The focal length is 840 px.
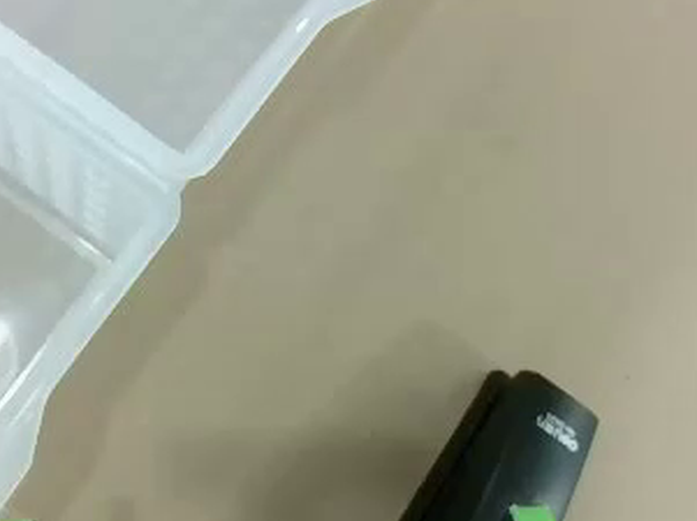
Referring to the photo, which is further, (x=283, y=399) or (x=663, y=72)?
(x=663, y=72)

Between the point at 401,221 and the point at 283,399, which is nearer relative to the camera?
the point at 283,399

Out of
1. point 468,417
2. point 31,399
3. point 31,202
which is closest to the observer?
point 31,399

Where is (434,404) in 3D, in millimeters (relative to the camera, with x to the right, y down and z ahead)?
(29, 47, 274)

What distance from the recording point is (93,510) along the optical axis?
240mm

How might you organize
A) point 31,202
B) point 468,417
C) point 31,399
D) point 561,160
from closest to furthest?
1. point 31,399
2. point 31,202
3. point 468,417
4. point 561,160

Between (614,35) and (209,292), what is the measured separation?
191 mm

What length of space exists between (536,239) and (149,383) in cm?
14.2

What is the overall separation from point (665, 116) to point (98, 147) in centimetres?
22.9

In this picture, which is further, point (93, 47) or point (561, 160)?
point (561, 160)

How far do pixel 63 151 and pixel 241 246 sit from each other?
0.254 feet

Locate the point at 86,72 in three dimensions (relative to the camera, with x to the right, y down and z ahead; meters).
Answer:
(-0.085, -0.062, 0.262)

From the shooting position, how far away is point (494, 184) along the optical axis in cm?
29.4

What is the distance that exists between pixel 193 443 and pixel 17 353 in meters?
0.061

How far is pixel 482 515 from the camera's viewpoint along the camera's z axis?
226 mm

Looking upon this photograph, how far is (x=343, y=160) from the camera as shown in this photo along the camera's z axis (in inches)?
11.07

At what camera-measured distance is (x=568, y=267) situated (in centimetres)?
29.6

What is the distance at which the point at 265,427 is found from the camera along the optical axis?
258 mm

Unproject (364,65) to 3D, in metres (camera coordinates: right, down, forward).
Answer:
(0.006, -0.068, 0.290)

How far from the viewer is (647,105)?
12.52 inches

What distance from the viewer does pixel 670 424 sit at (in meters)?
0.296

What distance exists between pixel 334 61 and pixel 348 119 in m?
0.022

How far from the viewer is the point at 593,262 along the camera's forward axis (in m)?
0.299
